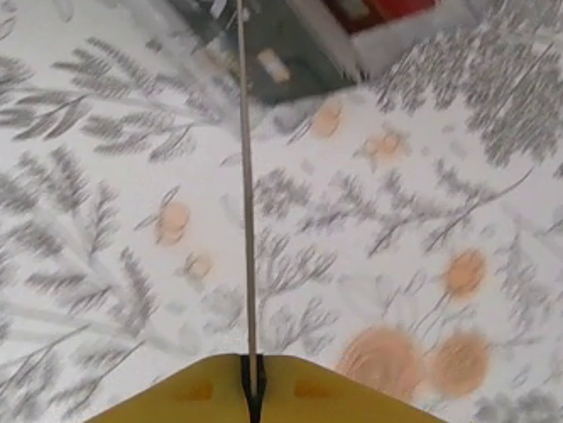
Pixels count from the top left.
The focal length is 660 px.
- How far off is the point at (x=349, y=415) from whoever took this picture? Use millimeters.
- 76mm
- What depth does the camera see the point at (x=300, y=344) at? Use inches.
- 10.1in
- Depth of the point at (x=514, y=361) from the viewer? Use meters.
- 0.303m
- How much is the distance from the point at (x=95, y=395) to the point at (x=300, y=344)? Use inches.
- 3.0in
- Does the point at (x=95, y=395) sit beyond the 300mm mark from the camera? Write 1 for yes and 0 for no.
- 0
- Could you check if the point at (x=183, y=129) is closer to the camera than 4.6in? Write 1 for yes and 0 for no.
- 0
